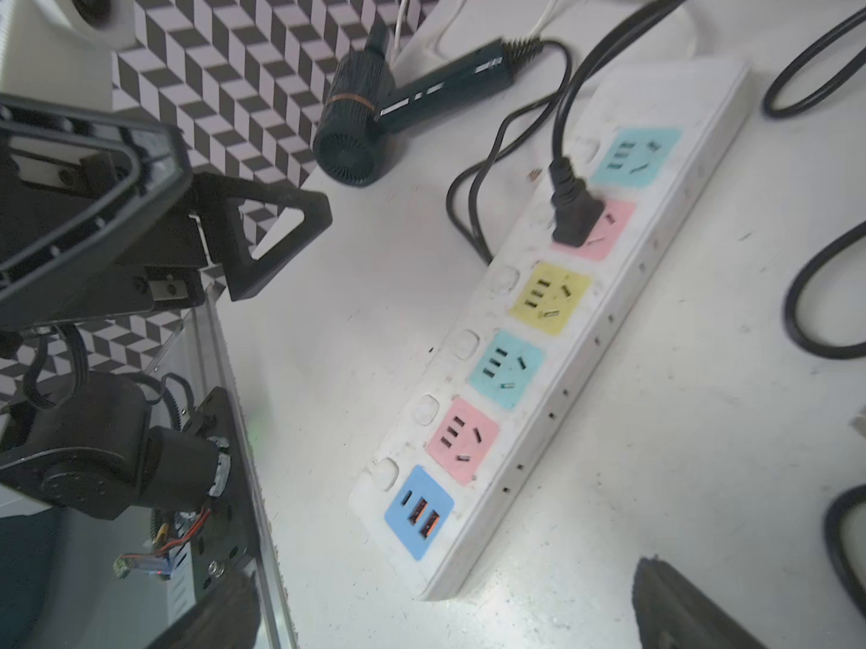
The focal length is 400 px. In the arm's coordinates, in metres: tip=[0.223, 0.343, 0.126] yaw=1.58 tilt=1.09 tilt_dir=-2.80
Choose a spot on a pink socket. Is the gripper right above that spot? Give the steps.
Pink socket: pixel (605, 230)
Spot straight below the gripper: (571, 597)
Gap right in the image ≈ 0.054 m
Gap up in the image ≈ 0.157 m
Image right, in the arm's axes = (cos(yaw), sin(yaw)) = (cos(1.58), sin(1.58)) = (-0.009, 1.000)
Image up, in the arm's axes = (-sin(yaw), cos(yaw)) = (-1.000, -0.009)
Move = gap right · image right + gap up · image up = 0.054 · (-0.009, 1.000) + 0.157 · (-1.000, -0.009) = (-0.157, 0.053) m
Goal = tip + move = (0.223, 0.343) + (-0.157, 0.053) = (0.066, 0.396) m
Distance to move = √((-0.157)² + 0.053²) = 0.166 m
Lined up (within 0.02 m)? 0.166 ≥ 0.02, so no
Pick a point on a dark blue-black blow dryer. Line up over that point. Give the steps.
Dark blue-black blow dryer: pixel (357, 127)
Spot straight below the gripper: (571, 597)
Gap right in the image ≈ -0.115 m
Gap up in the image ≈ 0.354 m
Image right, in the arm's axes = (cos(yaw), sin(yaw)) = (cos(1.58), sin(1.58)) = (-0.009, 1.000)
Image up, in the arm's axes = (-sin(yaw), cos(yaw)) = (-1.000, -0.009)
Move = gap right · image right + gap up · image up = -0.115 · (-0.009, 1.000) + 0.354 · (-1.000, -0.009) = (-0.353, -0.118) m
Goal = tip + move = (0.223, 0.343) + (-0.353, -0.118) = (-0.130, 0.225) m
Distance to move = √((-0.353)² + (-0.118)²) = 0.372 m
Lined up to begin with (within 0.02 m)? 0.372 ≥ 0.02, so no
